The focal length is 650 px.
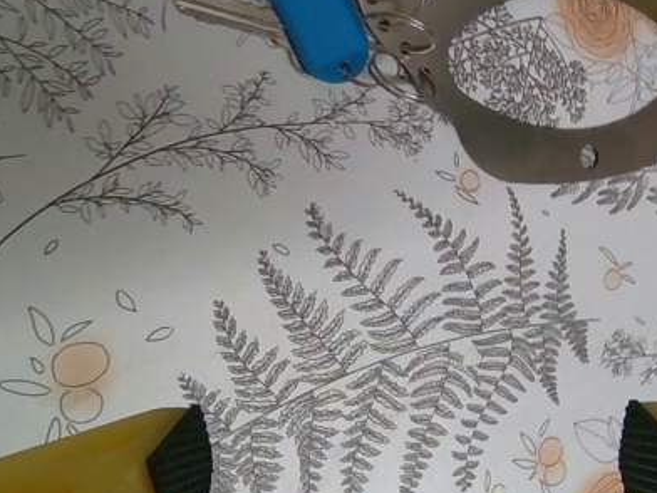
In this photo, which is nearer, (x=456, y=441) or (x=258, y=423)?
(x=258, y=423)

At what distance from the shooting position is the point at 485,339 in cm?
21.6

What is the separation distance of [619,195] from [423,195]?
0.087m

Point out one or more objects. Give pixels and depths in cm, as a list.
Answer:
- blue key (310, 4): 18.5 cm

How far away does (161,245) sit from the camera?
177 millimetres

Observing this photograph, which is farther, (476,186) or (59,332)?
(476,186)

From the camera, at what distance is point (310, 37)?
0.607 feet

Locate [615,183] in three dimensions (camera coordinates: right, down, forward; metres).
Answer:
(0.109, -0.024, 0.238)

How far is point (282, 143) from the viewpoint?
0.189 meters

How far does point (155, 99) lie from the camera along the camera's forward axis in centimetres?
17.5

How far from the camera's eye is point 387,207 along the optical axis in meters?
0.202

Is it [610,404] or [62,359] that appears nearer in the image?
[62,359]

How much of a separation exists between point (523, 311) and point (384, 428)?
0.063 m

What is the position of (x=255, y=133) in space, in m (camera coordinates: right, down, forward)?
(-0.020, -0.032, 0.186)

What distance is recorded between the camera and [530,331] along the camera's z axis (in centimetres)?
22.3

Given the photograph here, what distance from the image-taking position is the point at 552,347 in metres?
0.227

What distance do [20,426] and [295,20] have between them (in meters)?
0.125

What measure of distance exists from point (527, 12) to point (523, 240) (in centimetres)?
8.1
